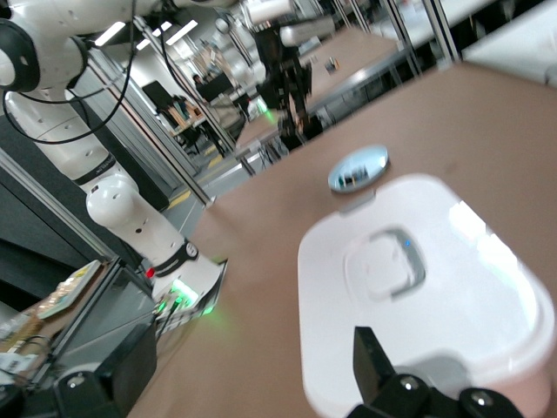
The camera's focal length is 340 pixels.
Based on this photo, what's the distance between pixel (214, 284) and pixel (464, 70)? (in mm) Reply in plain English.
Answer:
Best guess: 1073 mm.
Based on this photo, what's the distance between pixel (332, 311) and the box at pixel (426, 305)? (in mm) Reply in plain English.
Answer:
Best guess: 109 mm.
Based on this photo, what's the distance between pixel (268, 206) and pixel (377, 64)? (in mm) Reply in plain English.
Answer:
Best guess: 1215 mm.
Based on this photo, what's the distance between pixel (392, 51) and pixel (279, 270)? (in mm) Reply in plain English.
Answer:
Best guess: 1581 mm.
